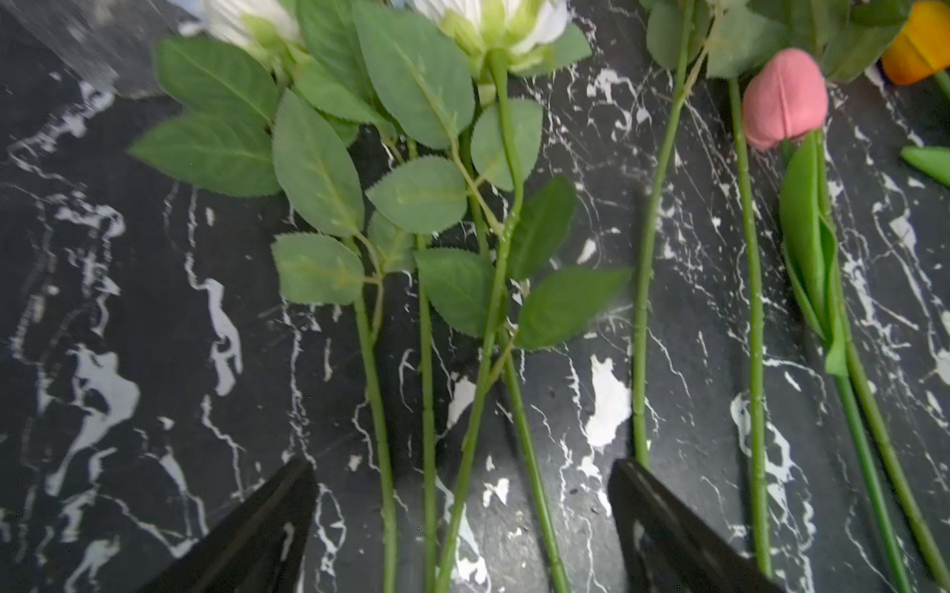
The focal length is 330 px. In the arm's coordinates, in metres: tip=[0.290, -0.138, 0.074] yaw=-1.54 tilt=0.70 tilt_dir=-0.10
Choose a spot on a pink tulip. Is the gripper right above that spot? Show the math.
Pink tulip: at (783, 97)
Where the gripper would land: (451, 435)
Offset right in the image ≈ 0.174 m
Offset up in the image ≈ 0.159 m
Image right, in the arm's axes = (cos(yaw), sin(yaw)) = (cos(-1.54), sin(-1.54)) = (0.031, -1.000)
Image up, in the arm's axes = (-sin(yaw), cos(yaw)) = (1.000, 0.031)
Move = offset right * image right + offset up * image up = 0.174 * (0.031, -1.000) + 0.159 * (1.000, 0.031) = (0.164, -0.169) m
New position = tip + move = (0.290, -0.138) + (0.164, -0.169) = (0.454, -0.307) m
Length of the move = sqrt(0.164^2 + (-0.169)^2) = 0.235 m
Lined up (within 0.02 m)? 0.235 >= 0.02, so no
